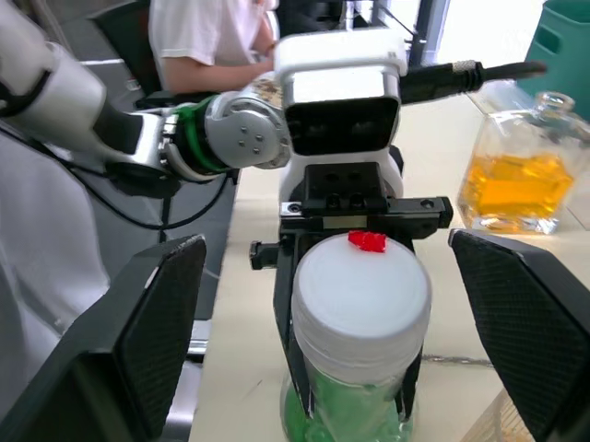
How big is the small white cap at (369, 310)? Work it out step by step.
True span: about 3.4 cm
Endpoints: (292, 303), (429, 317)
Apparent span = sqrt((429 - 292)^2 + (317 - 303)^2) = 138 px
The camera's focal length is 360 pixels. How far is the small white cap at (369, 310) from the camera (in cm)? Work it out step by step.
Distance = focal length * true span / apparent span = 360 * 3.4 / 138 = 8.9 cm
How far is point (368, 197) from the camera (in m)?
0.151
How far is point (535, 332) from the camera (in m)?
0.068
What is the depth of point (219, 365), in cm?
27.0
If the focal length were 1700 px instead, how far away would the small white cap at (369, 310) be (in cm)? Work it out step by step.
Distance = focal length * true span / apparent span = 1700 * 3.4 / 138 = 41.9 cm
